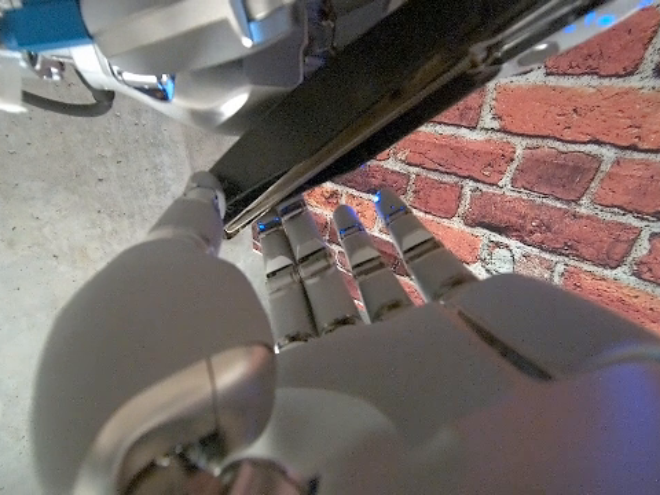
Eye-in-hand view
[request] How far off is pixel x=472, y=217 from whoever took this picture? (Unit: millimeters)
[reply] 543 millimeters.
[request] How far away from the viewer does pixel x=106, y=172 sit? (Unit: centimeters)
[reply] 64.1 centimeters.
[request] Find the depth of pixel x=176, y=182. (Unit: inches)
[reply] 30.8 inches.
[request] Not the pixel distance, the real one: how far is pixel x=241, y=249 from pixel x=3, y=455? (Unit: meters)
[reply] 0.798 meters.
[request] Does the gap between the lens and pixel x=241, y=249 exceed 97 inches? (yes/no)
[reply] No.
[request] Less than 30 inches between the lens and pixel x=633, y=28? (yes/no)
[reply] Yes.
